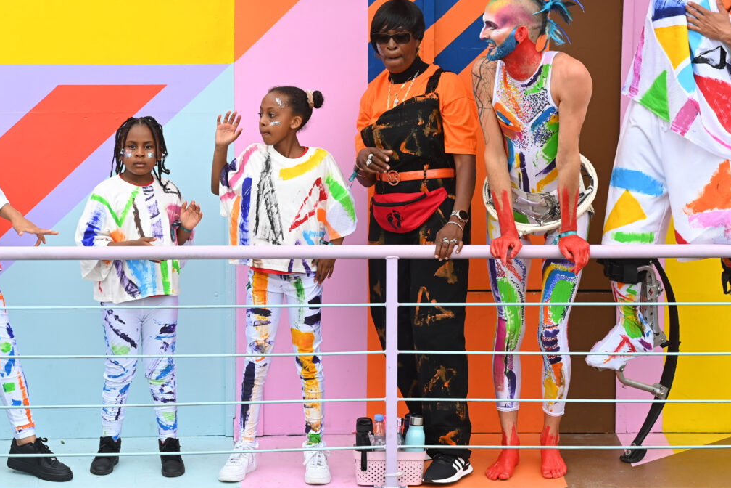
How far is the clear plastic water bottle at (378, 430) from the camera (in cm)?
830.5
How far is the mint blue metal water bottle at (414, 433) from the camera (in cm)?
789.1
